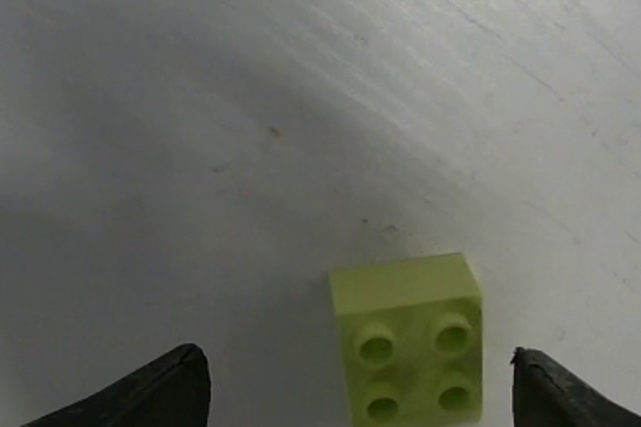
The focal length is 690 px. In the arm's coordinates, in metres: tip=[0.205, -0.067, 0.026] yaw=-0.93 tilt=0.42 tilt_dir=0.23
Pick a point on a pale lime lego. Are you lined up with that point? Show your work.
Pale lime lego: at (408, 314)
Spot straight below the gripper: (357, 364)
Offset right in the picture ≈ 0.011 m
Offset up in the picture ≈ 0.013 m
Picture right, in the arm's axes = (cos(yaw), sin(yaw)) = (cos(-0.93), sin(-0.93)) = (0.598, -0.802)
Picture up, in the arm's axes = (-sin(yaw), cos(yaw)) = (0.802, 0.598)
Move = offset right × picture right + offset up × picture up = 0.011 × (0.598, -0.802) + 0.013 × (0.802, 0.598) = (0.017, -0.001) m
Target = tip + move = (0.205, -0.067) + (0.017, -0.001) = (0.222, -0.068) m
Length of the move = √(0.017² + (-0.001)²) = 0.017 m
Lined up (within 0.02 m)? 0.017 < 0.02, so yes
